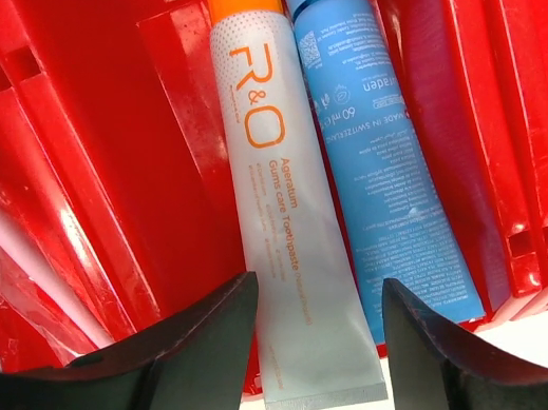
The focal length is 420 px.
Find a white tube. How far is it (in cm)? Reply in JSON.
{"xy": [318, 358], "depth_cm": 15.5}
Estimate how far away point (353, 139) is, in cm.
14.6
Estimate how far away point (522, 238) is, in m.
0.118
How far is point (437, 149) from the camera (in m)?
0.143
